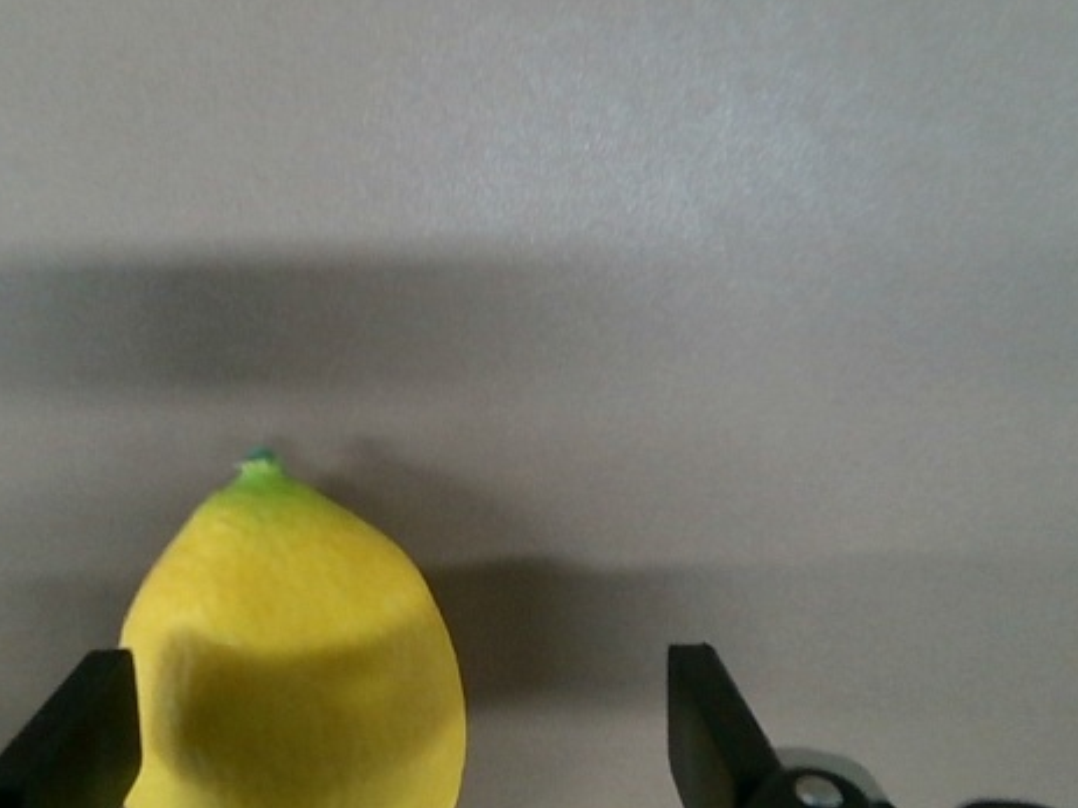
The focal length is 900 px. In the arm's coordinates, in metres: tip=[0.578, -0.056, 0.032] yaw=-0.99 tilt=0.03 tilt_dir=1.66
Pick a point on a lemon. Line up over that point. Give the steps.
Lemon: pixel (301, 676)
Spot straight below the gripper: (405, 660)
Gap right in the picture ≈ -0.016 m
Gap up in the picture ≈ 0.002 m
Picture right, in the arm's axes = (cos(yaw), sin(yaw)) = (cos(-0.99), sin(-0.99)) = (0.549, -0.836)
Picture up, in the arm's axes = (-sin(yaw), cos(yaw)) = (0.836, 0.549)
Move = gap right × picture right + gap up × picture up = -0.016 × (0.549, -0.836) + 0.002 × (0.836, 0.549) = (-0.007, 0.014) m
Goal = tip + move = (0.578, -0.056) + (-0.007, 0.014) = (0.571, -0.042) m
Distance to move = √((-0.007)² + 0.014²) = 0.016 m
Lined up already (within 0.02 m)? 0.016 < 0.02, so yes
